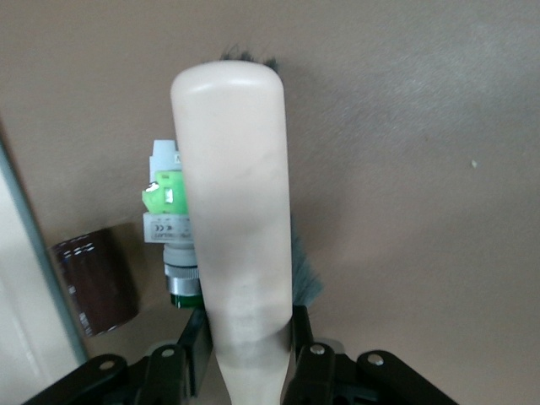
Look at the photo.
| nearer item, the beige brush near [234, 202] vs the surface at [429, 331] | beige brush near [234, 202] |
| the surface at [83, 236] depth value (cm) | 17.3 |
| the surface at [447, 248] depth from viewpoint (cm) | 17.0 |
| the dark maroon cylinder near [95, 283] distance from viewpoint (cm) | 17.3 |
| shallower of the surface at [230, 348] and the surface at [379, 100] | surface at [230, 348] |
